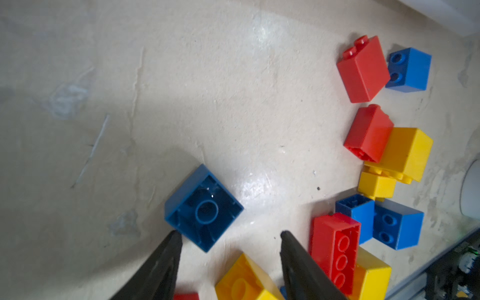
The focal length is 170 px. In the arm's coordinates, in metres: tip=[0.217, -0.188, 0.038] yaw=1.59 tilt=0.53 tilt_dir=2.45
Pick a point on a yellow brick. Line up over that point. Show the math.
Yellow brick: at (402, 165)
Where the gripper would land: (227, 238)
Error right in the image ≈ 0.160 m
Error up in the image ≈ 0.031 m
Image right, in the arm's axes = (cos(yaw), sin(yaw)) = (cos(1.59), sin(1.59)) = (-0.019, 1.000)
Image up, in the arm's axes = (-sin(yaw), cos(yaw)) = (-1.000, -0.019)
Move = error right × image right + error up × image up = 0.160 × (-0.019, 1.000) + 0.031 × (-1.000, -0.019) = (-0.034, 0.159) m
Goal = tip + move = (0.217, -0.188) + (-0.034, 0.159) = (0.183, -0.029) m
Length of the move = √((-0.034)² + 0.159²) = 0.163 m
Lined up before the move (within 0.02 m)? 0.163 ≥ 0.02, so no
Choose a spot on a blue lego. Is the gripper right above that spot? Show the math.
Blue lego: at (202, 208)
Where the gripper would land: (227, 238)
Error right in the image ≈ -0.013 m
Error up in the image ≈ 0.015 m
Image right, in the arm's axes = (cos(yaw), sin(yaw)) = (cos(1.59), sin(1.59)) = (-0.019, 1.000)
Image up, in the arm's axes = (-sin(yaw), cos(yaw)) = (-1.000, -0.019)
Move = error right × image right + error up × image up = -0.013 × (-0.019, 1.000) + 0.015 × (-1.000, -0.019) = (-0.015, -0.013) m
Goal = tip + move = (0.217, -0.188) + (-0.015, -0.013) = (0.202, -0.201) m
Length of the move = √((-0.015)² + (-0.013)²) = 0.01985 m
Lined up (within 0.02 m)? 0.01985 < 0.02, so yes
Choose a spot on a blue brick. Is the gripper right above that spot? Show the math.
Blue brick: at (397, 220)
Where the gripper would land: (227, 238)
Error right in the image ≈ 0.163 m
Error up in the image ≈ -0.018 m (measured parallel to the ground, though from here the point appears above the landing spot)
Image right, in the arm's axes = (cos(yaw), sin(yaw)) = (cos(1.59), sin(1.59)) = (-0.019, 1.000)
Image up, in the arm's axes = (-sin(yaw), cos(yaw)) = (-1.000, -0.019)
Move = error right × image right + error up × image up = 0.163 × (-0.019, 1.000) + (-0.018) × (-1.000, -0.019) = (0.015, 0.163) m
Goal = tip + move = (0.217, -0.188) + (0.015, 0.163) = (0.232, -0.025) m
Length of the move = √(0.015² + 0.163²) = 0.164 m
Lined up (within 0.02 m)? 0.164 ≥ 0.02, so no
